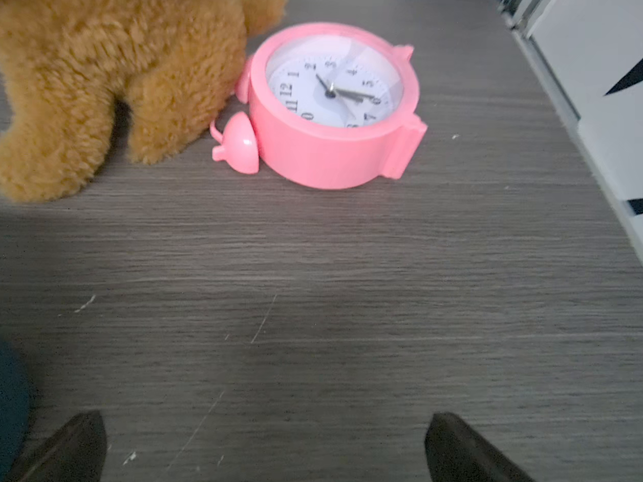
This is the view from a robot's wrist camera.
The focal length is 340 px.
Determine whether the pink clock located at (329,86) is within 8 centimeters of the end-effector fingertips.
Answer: No.
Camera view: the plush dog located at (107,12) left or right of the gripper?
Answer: left
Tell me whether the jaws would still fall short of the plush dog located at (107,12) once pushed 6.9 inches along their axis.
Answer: No.
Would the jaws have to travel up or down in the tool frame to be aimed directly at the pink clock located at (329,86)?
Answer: Up.
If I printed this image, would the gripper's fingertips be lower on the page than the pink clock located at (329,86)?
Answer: Yes.
